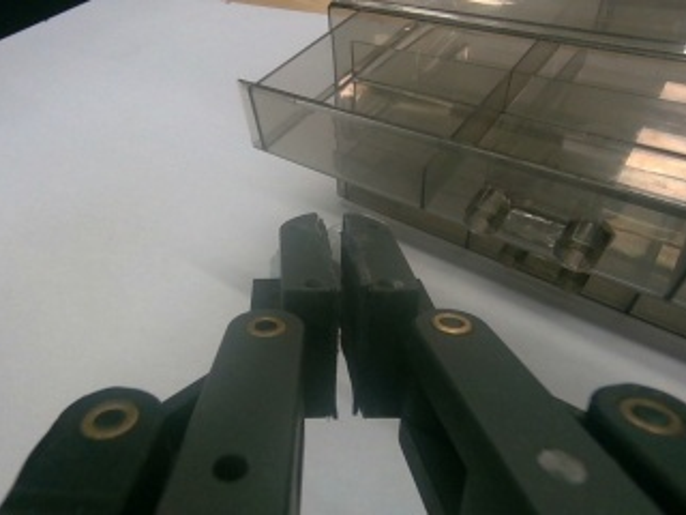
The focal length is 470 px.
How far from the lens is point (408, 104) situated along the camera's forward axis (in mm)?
202

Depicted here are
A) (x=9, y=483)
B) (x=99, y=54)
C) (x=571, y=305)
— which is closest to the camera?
(x=9, y=483)

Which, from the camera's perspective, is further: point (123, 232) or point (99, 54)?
point (99, 54)

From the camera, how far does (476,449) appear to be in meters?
0.056

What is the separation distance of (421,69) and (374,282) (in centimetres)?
14.8

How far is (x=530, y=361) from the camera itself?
198 mm

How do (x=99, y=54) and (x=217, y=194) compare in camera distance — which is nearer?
(x=217, y=194)

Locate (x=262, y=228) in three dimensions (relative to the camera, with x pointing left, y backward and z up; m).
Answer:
(0.046, -0.261, 0.016)

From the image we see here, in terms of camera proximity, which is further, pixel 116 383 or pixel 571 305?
pixel 571 305

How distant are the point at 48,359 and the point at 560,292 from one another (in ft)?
0.782

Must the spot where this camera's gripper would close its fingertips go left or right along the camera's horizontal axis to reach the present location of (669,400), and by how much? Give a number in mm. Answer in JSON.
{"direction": "right", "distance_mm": 44}

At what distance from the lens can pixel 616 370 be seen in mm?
194

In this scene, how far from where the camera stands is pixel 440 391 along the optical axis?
0.065 meters

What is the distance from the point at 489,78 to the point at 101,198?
0.779 ft

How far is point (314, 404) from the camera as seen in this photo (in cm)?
8.5

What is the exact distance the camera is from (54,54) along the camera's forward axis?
0.467 m

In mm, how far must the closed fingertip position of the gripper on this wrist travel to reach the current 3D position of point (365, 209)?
159

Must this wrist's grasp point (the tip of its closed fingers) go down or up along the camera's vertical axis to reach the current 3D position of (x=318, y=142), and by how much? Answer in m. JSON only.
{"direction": "up", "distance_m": 0.047}

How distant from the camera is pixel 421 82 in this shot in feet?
0.662

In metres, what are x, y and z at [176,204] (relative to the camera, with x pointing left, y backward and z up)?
(0.103, -0.279, 0.032)

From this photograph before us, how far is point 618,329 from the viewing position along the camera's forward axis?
0.679ft

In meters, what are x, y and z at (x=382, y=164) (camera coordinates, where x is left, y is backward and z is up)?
(-0.013, -0.155, 0.031)

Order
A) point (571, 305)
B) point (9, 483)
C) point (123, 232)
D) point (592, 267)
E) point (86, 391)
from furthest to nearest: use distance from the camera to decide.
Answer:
point (123, 232), point (571, 305), point (86, 391), point (9, 483), point (592, 267)

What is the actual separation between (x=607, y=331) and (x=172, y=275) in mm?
204

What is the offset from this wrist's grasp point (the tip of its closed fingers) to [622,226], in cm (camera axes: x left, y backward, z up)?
(-7.1, -0.9, 1.4)

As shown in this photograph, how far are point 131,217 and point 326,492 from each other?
19.7 cm

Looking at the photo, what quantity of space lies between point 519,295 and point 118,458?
201 mm
